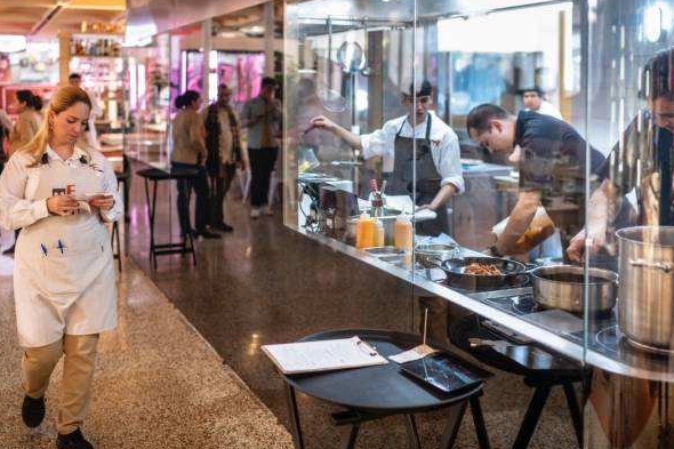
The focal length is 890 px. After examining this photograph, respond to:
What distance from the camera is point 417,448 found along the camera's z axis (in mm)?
2697

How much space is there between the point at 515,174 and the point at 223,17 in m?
2.24

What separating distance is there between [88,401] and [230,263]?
4.89 ft

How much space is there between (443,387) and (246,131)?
288 cm

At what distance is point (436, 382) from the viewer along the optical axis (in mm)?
2278

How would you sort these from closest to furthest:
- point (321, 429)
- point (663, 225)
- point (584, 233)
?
point (663, 225) → point (584, 233) → point (321, 429)

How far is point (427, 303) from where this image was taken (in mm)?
2980

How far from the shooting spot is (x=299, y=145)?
4.26m

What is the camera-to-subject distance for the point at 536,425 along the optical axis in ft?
7.96

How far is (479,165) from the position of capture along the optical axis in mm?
3892

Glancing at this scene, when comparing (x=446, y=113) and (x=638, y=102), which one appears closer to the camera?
(x=638, y=102)

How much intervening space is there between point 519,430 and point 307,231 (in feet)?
5.91

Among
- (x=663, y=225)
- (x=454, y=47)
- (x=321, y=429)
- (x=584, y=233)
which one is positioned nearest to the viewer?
(x=663, y=225)

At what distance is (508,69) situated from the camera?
230 inches

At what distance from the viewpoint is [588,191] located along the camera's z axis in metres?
2.26

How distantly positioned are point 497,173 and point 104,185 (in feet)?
5.63

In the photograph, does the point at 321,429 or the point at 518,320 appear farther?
the point at 321,429

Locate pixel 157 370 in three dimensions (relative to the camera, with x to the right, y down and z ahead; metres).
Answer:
(-1.02, 0.83, 5.04)

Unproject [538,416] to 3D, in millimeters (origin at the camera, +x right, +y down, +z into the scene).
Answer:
(550, 523, 2417)

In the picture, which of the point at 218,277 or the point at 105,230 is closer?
the point at 105,230

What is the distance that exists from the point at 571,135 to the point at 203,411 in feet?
7.90

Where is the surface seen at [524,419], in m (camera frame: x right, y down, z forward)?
(0.52, 0.54, 2.45)

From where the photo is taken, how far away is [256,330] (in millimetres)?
4678
